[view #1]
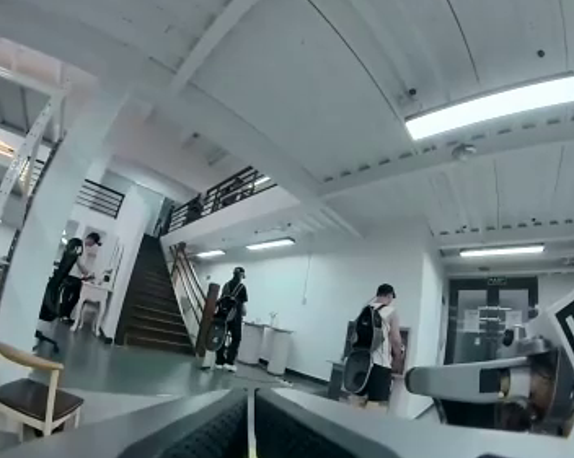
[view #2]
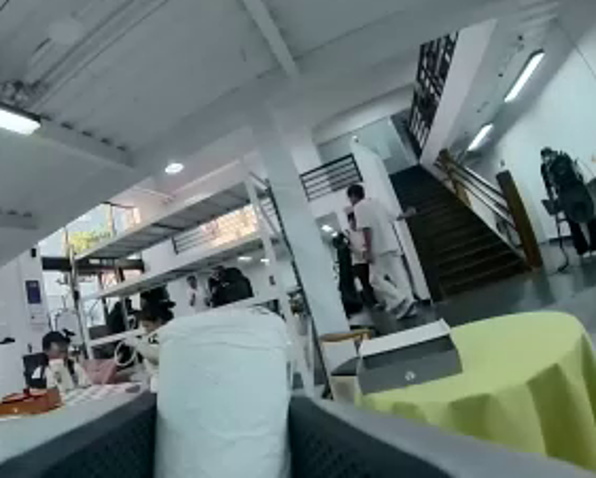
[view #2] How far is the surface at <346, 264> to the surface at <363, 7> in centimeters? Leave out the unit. 235
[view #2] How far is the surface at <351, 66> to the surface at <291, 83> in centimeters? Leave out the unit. 53
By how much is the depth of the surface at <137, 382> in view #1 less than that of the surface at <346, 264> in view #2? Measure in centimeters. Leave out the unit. 180
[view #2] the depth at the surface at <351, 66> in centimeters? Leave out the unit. 261
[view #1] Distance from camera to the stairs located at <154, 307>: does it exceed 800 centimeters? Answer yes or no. No
